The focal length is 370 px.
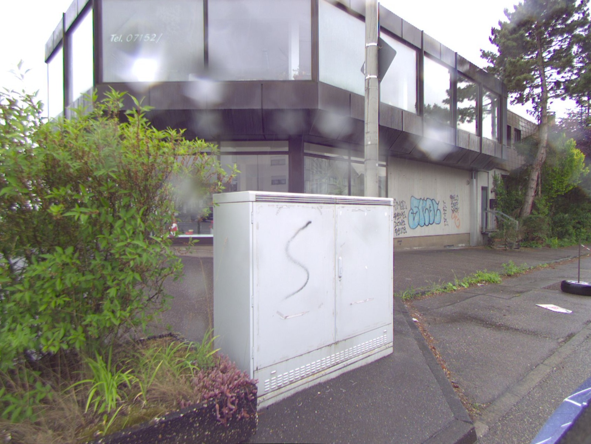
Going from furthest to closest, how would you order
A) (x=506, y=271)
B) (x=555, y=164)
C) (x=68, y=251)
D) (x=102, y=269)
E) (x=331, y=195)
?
1. (x=555, y=164)
2. (x=506, y=271)
3. (x=102, y=269)
4. (x=331, y=195)
5. (x=68, y=251)

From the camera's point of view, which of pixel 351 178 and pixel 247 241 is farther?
pixel 351 178

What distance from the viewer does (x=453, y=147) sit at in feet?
46.7

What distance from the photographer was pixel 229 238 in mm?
2759

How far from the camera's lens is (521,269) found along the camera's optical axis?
1039cm

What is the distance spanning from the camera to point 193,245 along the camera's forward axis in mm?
2535

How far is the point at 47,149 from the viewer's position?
68.6 inches

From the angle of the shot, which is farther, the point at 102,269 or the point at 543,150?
the point at 543,150

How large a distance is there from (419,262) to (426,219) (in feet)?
17.6

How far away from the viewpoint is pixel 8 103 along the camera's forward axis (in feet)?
5.93

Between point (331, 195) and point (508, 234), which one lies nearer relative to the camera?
point (331, 195)

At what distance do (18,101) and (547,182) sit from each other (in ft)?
77.1

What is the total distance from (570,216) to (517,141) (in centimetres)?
495

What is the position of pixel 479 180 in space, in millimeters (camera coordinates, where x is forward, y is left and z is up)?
(18305, -8985, 1955)

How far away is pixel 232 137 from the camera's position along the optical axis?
10083mm

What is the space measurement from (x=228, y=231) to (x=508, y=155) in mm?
18503

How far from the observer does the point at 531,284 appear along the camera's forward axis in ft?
27.0

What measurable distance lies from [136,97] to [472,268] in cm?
997

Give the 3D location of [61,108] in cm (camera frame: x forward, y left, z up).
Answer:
(175, 115, 53)

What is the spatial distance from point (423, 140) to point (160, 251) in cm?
1166

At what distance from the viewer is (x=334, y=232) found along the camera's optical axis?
3.13 meters

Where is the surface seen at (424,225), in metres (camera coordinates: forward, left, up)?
(15.21, -5.25, -0.14)

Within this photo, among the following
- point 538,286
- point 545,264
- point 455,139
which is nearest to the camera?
point 538,286
